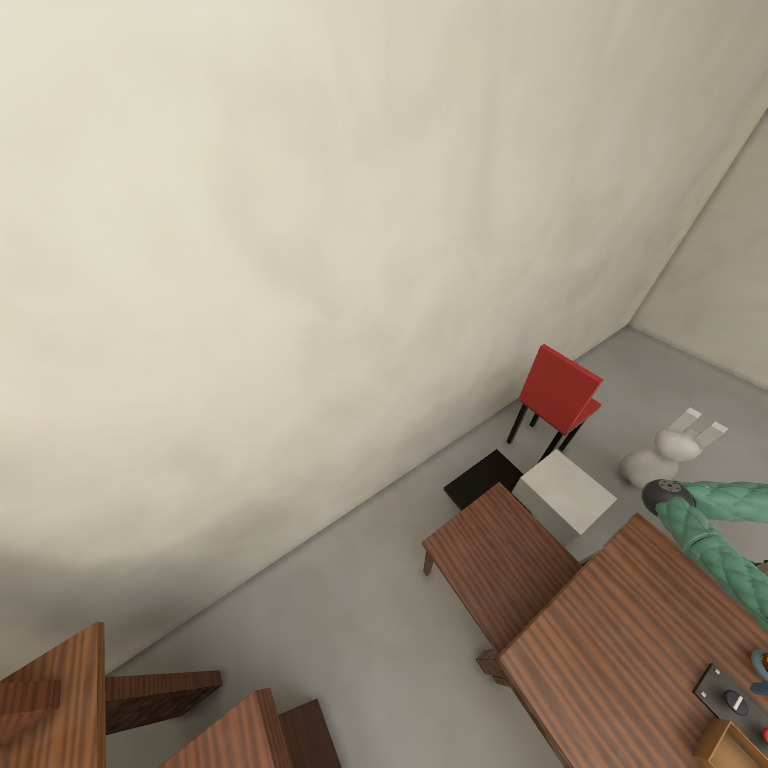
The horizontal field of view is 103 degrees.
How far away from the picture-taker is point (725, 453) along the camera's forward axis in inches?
78.00

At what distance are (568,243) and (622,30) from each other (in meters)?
0.680

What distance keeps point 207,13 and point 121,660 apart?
2.342m

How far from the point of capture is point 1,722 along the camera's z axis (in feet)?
2.153

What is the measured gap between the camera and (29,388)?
619 millimetres

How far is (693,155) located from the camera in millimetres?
1600

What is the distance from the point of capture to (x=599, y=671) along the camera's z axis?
822 millimetres

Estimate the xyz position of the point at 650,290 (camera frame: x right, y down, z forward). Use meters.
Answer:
(2.290, -0.804, 2.613)

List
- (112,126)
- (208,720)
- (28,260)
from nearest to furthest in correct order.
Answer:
(112,126) < (28,260) < (208,720)

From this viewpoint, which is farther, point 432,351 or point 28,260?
point 432,351

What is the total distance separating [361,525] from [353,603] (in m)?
0.384

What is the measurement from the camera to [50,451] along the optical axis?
0.713 metres

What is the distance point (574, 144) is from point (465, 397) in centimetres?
121.2

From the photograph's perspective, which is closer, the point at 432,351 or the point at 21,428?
the point at 21,428

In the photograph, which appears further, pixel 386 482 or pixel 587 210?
pixel 386 482

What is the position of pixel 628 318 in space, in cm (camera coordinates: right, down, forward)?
(224.2, -60.1, 278.8)

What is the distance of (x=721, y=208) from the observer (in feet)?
6.786

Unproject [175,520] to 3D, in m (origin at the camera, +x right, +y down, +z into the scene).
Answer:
(-0.743, 0.487, 1.084)

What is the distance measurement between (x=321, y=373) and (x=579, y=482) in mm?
1467

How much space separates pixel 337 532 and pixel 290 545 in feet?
0.885

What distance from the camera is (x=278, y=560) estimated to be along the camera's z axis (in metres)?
1.733

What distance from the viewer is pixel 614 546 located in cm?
101.6

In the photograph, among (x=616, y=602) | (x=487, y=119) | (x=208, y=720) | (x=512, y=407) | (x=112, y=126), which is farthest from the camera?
(x=512, y=407)
